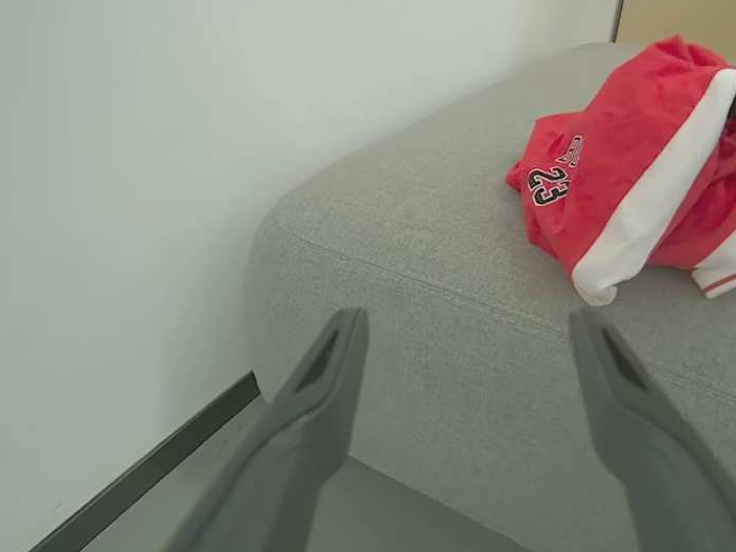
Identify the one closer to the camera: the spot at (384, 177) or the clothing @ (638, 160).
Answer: clothing @ (638, 160)
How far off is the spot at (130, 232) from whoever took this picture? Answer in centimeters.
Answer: 50.7
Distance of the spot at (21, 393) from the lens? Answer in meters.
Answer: 0.485
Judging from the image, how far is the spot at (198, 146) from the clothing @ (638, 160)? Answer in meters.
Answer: 0.403
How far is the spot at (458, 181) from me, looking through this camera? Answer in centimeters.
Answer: 44.9
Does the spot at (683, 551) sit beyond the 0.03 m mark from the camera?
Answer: Yes.
